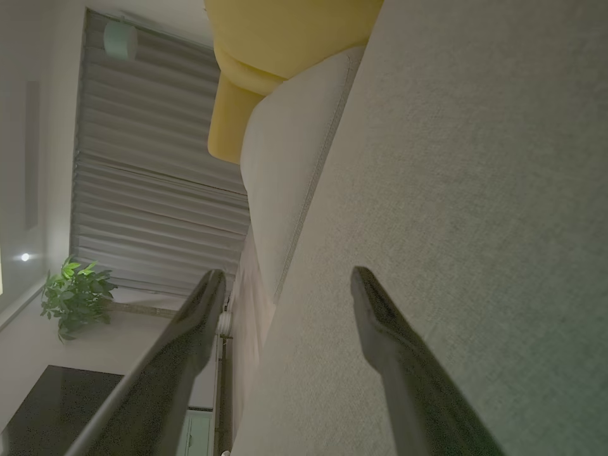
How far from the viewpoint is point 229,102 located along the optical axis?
8.770 ft

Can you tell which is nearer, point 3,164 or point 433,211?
point 433,211

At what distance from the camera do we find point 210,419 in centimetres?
220.3

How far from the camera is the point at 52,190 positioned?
11.079ft

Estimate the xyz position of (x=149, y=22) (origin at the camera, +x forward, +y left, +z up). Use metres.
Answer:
(2.834, 1.398, 1.865)

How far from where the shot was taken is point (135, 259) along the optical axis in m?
3.87

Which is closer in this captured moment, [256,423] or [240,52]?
[256,423]

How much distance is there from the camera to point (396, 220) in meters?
0.21

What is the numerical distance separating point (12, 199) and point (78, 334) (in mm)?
1495

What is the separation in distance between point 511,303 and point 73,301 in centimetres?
376.1

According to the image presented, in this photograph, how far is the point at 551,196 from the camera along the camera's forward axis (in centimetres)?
12.6

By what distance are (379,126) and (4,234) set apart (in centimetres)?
397.3

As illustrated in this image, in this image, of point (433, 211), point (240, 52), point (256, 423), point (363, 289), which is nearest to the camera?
point (363, 289)

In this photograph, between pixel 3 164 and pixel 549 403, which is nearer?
pixel 549 403

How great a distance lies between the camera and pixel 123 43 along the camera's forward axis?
264.8cm

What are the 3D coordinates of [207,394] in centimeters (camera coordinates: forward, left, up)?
(240.5, 79.1, -136.5)

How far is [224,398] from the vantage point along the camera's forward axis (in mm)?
2831

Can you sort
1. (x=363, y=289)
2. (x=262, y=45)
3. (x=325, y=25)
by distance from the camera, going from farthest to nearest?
(x=262, y=45), (x=325, y=25), (x=363, y=289)

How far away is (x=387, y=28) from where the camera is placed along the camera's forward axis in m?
0.33

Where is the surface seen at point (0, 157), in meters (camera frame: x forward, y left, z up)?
(2.593, 2.719, 0.645)

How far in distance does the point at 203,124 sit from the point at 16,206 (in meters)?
2.10

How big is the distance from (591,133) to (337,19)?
0.57 m

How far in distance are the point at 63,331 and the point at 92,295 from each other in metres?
0.43
